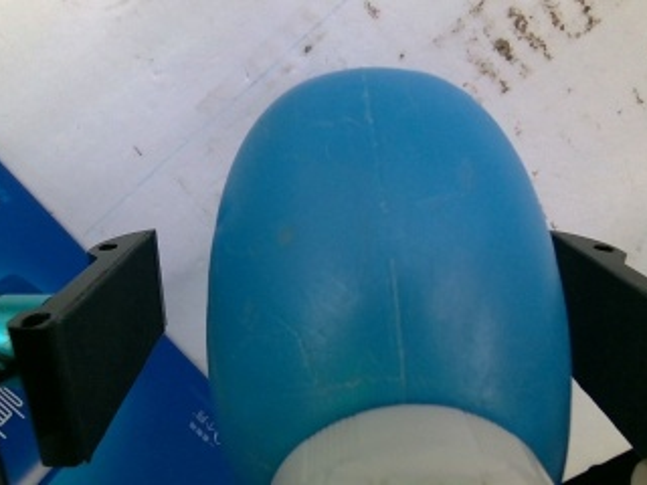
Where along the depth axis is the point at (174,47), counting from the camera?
194 millimeters
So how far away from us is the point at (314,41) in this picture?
195 millimeters
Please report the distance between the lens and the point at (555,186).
218 millimeters
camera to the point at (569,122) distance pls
208 millimeters
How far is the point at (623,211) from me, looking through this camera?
222 millimeters
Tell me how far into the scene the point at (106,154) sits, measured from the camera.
209 millimeters
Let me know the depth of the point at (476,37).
196 millimeters
